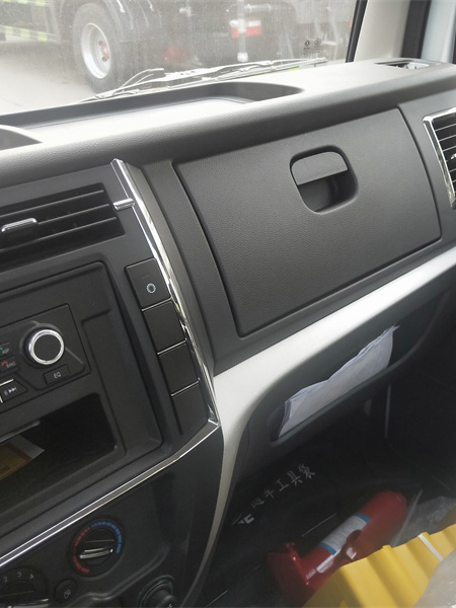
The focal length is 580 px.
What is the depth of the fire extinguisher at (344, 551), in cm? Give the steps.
Opposite edges: (277, 583), (407, 506)
Physical size ≈ 27.6 cm
Apparent size = √((407 − 277)² + (583 − 506)²) = 151 px
Distance = focal length × physical size / apparent size = 580 × 27.6 / 151 = 106.0 cm
